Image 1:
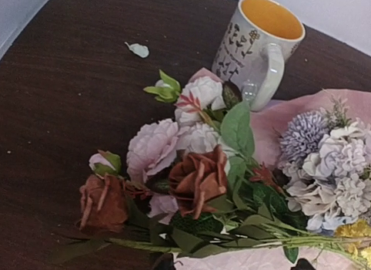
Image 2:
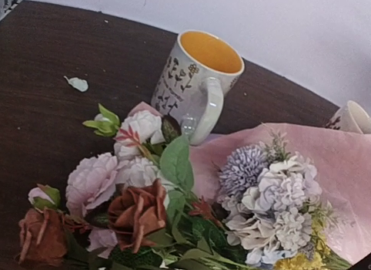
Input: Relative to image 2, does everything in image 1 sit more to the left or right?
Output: right
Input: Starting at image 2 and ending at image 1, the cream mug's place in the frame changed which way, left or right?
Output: right
